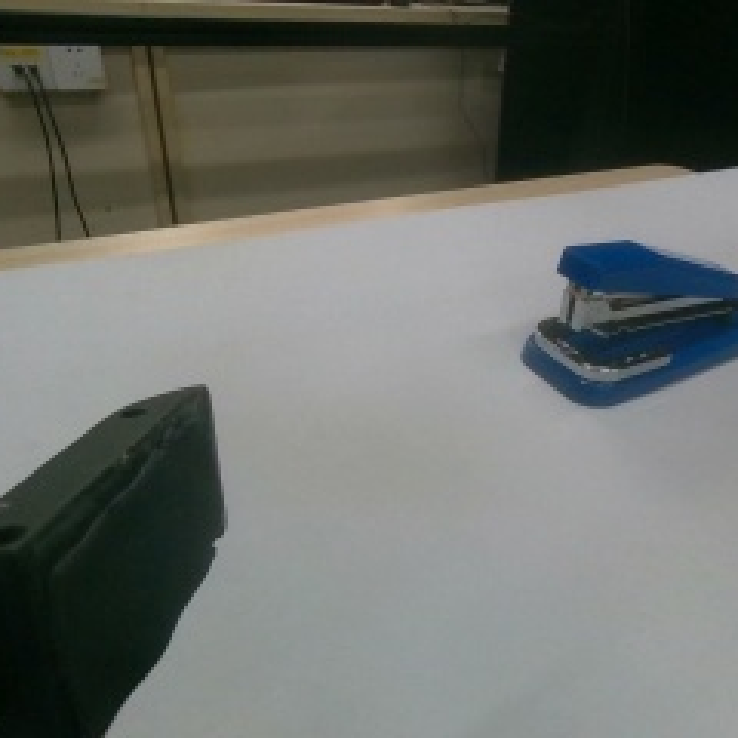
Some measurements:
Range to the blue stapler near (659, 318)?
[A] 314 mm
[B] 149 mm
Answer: [A]
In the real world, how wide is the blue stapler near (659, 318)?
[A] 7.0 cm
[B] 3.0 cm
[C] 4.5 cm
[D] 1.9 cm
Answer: [A]
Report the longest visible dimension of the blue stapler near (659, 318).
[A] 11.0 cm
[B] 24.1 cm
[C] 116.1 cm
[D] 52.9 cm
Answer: [A]
